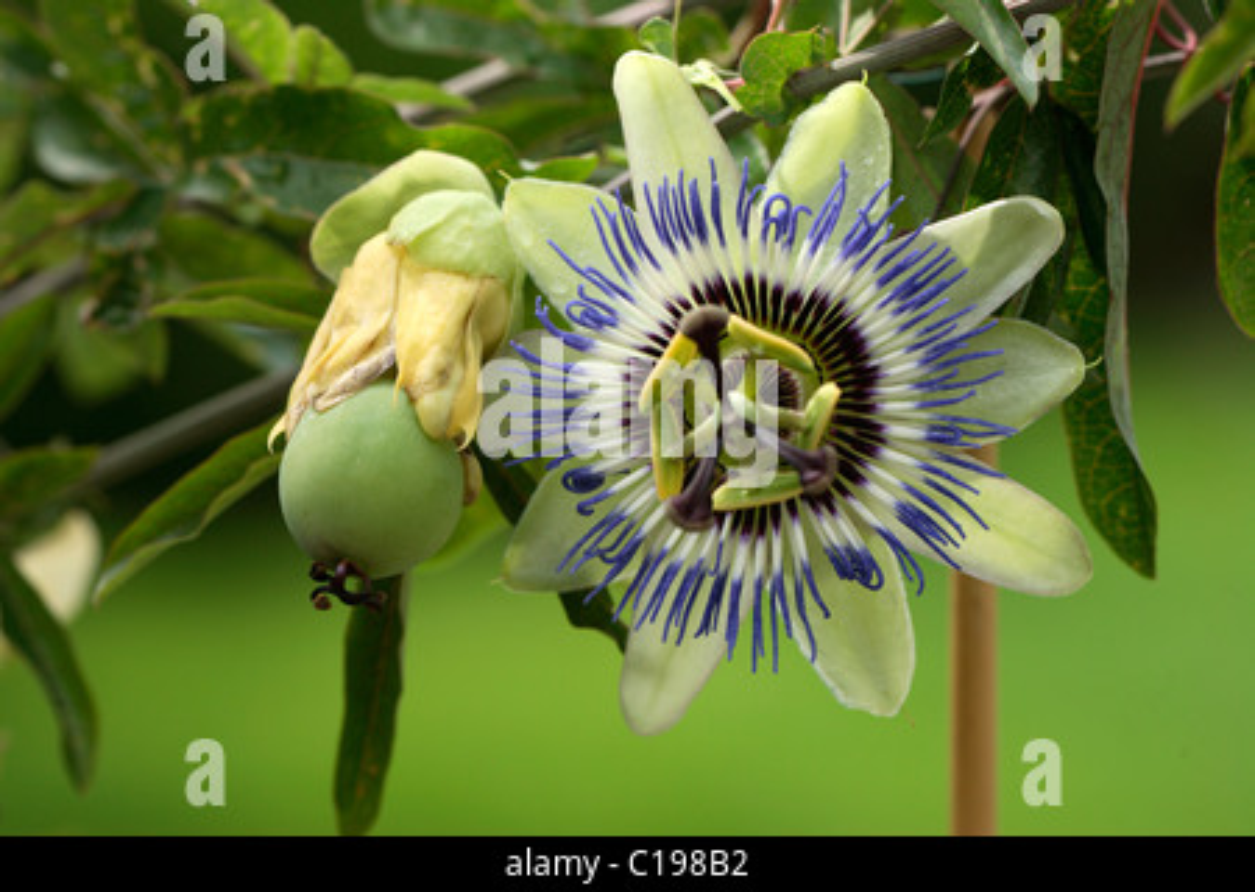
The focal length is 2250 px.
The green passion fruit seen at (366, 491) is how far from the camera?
Around 282 millimeters
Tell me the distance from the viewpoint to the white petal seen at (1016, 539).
Around 293 millimeters
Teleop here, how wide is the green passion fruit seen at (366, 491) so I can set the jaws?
Around 23 millimeters
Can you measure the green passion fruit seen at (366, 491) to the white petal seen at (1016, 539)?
Around 84 millimeters
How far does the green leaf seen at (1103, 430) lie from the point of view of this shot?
Around 312 millimeters
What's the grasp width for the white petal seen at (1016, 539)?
Around 13 millimeters
